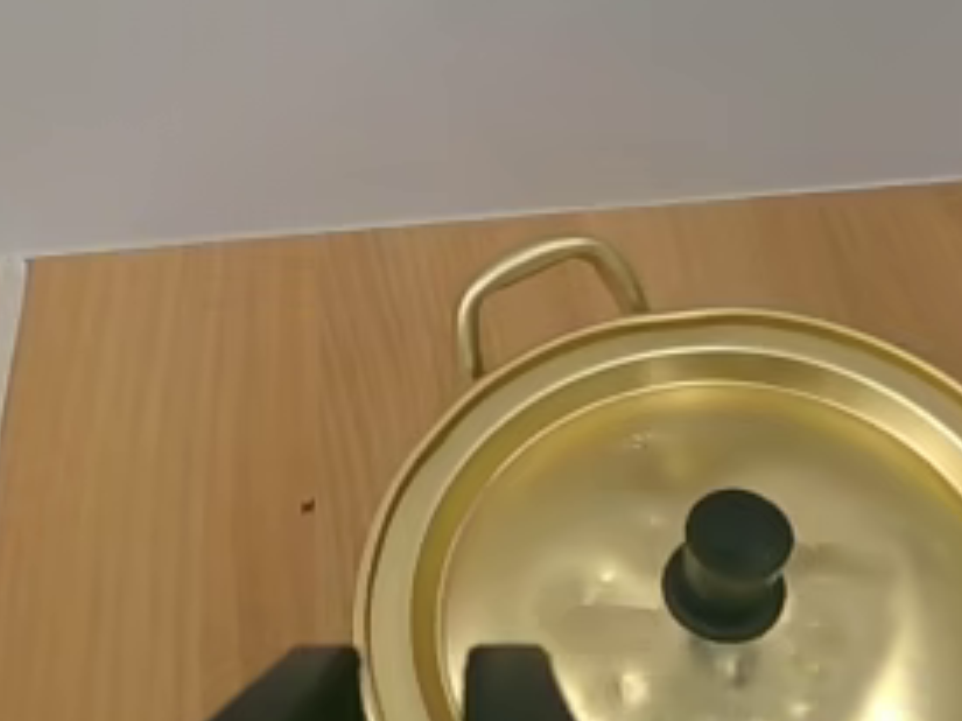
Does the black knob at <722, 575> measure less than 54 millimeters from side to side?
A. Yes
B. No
A. Yes
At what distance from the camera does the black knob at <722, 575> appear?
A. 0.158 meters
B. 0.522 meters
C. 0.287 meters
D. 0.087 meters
C. 0.287 meters
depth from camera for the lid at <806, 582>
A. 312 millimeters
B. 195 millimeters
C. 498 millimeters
A. 312 millimeters
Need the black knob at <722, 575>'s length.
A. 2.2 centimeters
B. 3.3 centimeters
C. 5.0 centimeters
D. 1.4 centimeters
B. 3.3 centimeters
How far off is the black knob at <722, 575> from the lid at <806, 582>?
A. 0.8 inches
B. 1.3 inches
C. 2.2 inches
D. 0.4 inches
B. 1.3 inches
